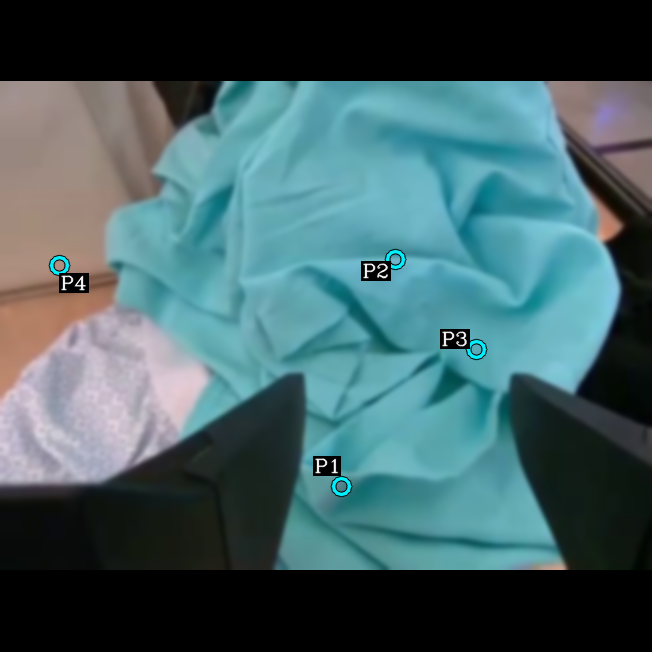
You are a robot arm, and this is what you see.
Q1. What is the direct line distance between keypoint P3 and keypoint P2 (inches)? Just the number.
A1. 2.3

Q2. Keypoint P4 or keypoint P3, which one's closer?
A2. keypoint P3

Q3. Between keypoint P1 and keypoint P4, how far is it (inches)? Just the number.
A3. 11.9

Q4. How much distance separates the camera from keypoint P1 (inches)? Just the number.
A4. 7.5

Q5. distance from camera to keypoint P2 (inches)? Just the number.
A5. 8.4

